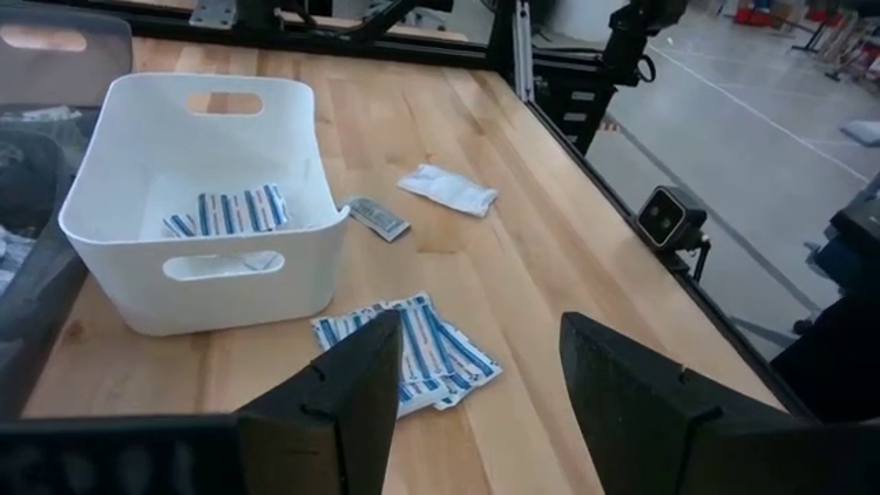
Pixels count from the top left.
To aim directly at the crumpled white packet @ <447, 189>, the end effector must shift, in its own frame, down.
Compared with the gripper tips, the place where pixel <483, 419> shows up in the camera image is lower.
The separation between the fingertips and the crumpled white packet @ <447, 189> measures 34 cm.
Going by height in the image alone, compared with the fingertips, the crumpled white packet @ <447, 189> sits higher.
